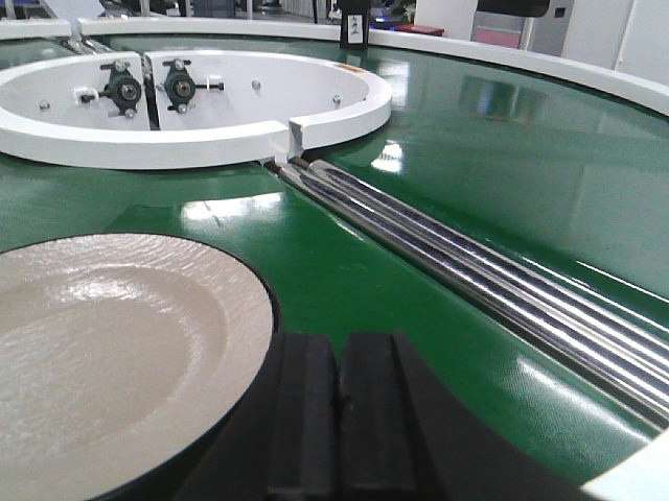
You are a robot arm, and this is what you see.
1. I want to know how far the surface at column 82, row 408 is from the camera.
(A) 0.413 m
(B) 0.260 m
B
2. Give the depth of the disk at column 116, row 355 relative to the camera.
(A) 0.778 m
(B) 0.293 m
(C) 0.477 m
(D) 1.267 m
B
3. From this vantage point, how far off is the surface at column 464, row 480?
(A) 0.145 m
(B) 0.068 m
B
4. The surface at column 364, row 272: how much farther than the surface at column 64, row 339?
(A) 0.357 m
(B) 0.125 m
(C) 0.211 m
B
